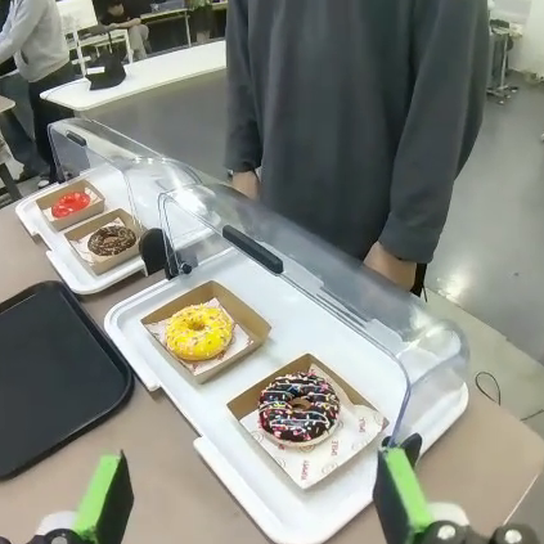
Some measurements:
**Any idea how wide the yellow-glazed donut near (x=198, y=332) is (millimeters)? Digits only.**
88

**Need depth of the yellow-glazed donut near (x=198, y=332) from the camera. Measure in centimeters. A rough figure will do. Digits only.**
60

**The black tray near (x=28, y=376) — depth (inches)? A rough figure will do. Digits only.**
25

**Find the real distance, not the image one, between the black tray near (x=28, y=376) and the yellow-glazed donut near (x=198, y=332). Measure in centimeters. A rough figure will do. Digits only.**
27

